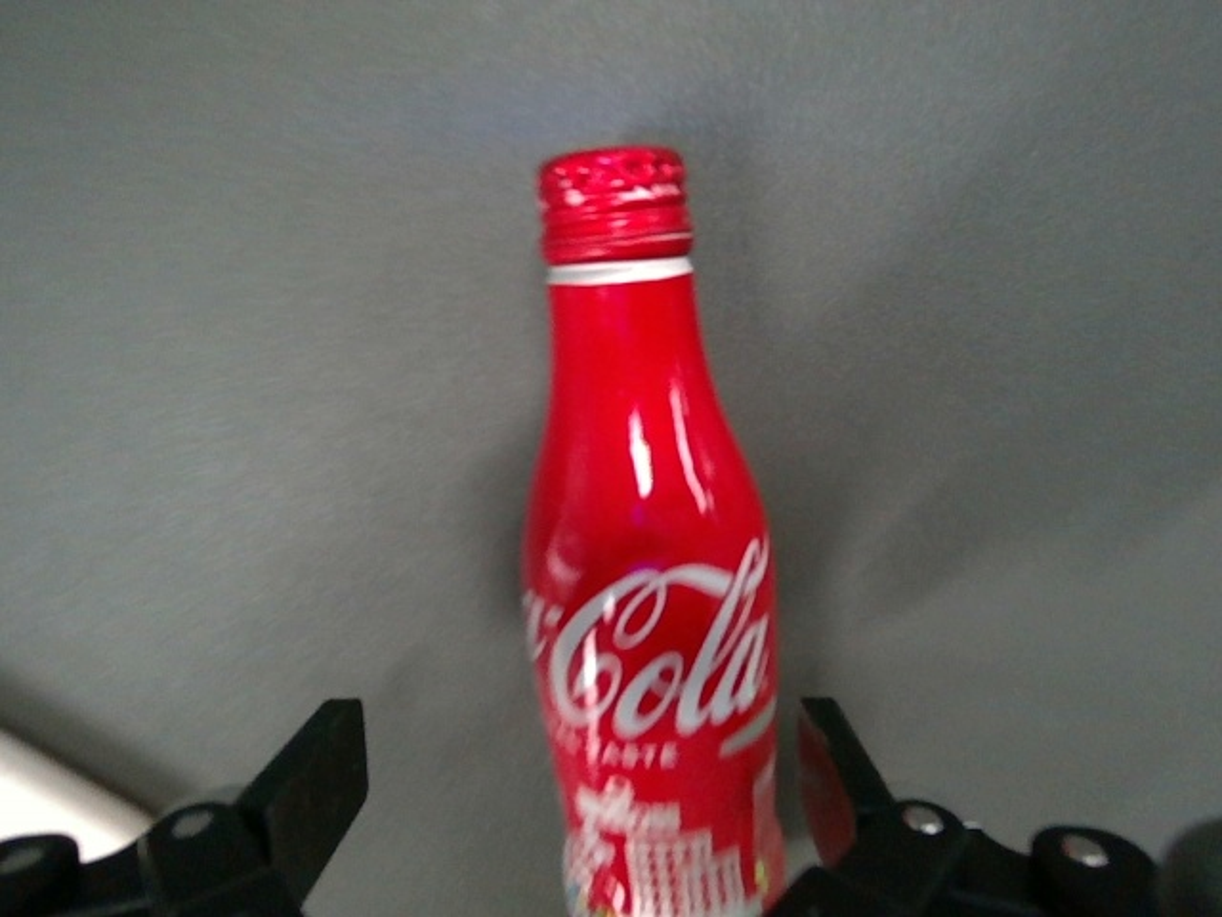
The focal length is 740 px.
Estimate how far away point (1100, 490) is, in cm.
16.8
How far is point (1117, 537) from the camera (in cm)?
17.1
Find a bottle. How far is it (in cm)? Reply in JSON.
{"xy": [646, 554], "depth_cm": 12.5}
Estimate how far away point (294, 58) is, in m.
0.144
